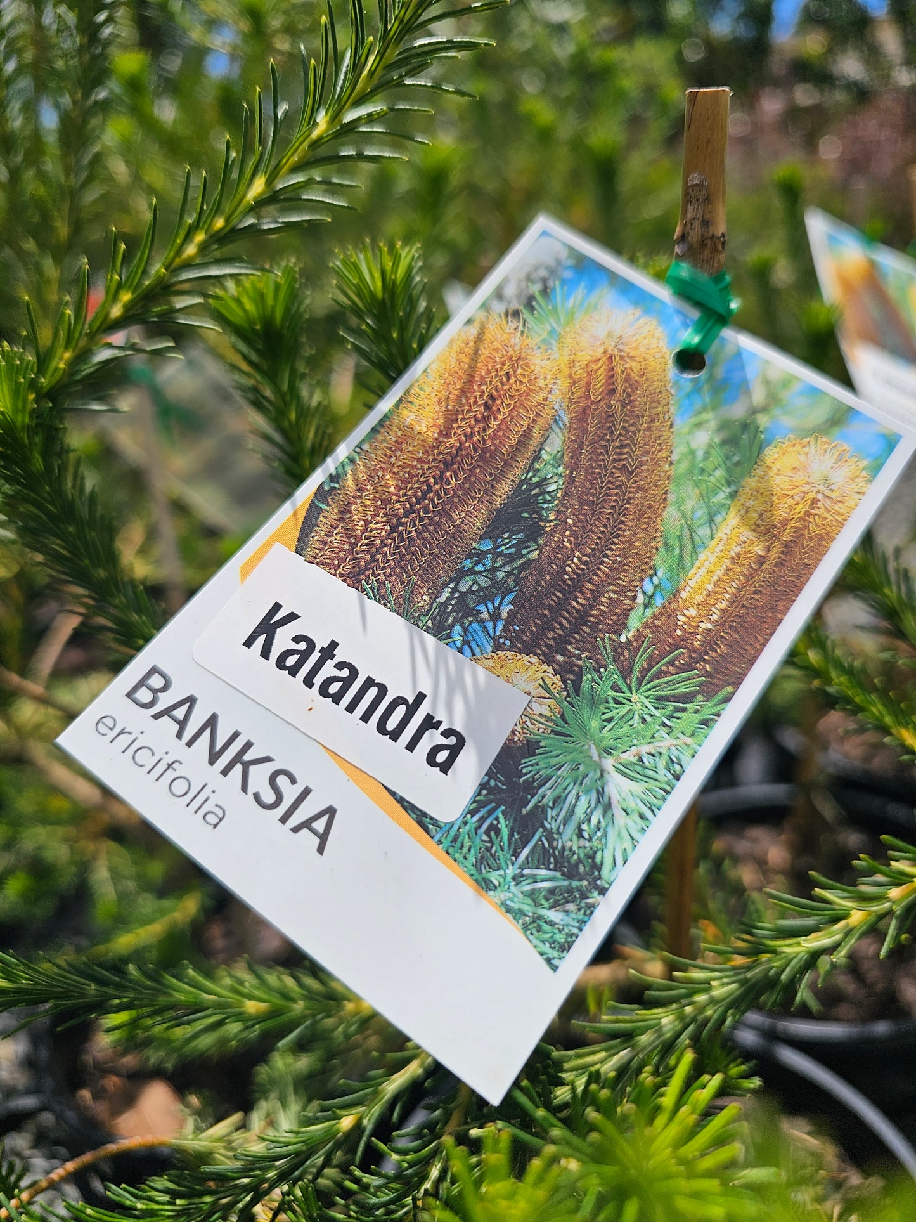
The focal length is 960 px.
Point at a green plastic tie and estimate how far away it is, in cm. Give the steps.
Pixel: (705, 302)
Opposite edges: (688, 263), (711, 346)
Size in the image = √((711 - 688)² + (346 - 263)²) = 86 px
Real size ≈ 1.8 cm
Depth = focal length × real size / size in the image = 960 × 1.8 / 86 = 20.1 cm
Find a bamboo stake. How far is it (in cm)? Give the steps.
Pixel: (707, 258)
Opposite edges: (677, 954), (707, 93)
Size in the image = √((707 - 677)² + (954 - 93)²) = 862 px
Real size ≈ 18.2 cm
Depth = focal length × real size / size in the image = 960 × 18.2 / 862 = 20.3 cm
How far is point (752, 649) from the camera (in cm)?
18.1
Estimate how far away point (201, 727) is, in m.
0.18
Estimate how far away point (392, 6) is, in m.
0.19
